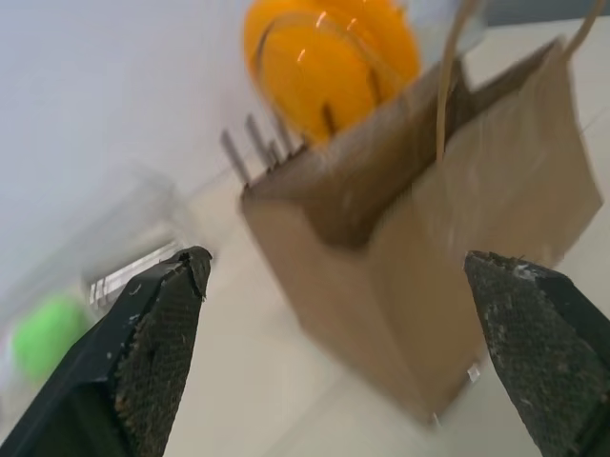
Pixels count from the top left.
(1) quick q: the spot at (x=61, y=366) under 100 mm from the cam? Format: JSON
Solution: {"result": true}
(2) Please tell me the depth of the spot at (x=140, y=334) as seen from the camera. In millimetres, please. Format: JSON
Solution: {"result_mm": 63}
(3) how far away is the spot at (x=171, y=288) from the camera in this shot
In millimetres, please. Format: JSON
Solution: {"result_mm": 77}
